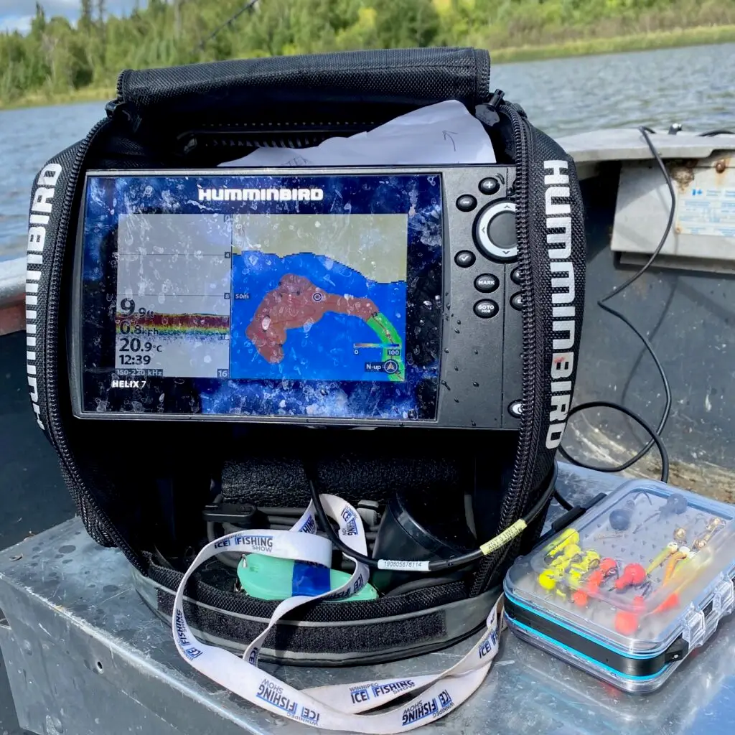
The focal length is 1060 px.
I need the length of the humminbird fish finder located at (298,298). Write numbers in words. twenty-four centimetres
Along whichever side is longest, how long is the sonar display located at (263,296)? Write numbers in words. fifteen centimetres
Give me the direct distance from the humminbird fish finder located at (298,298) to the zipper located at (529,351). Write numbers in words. thirteen centimetres
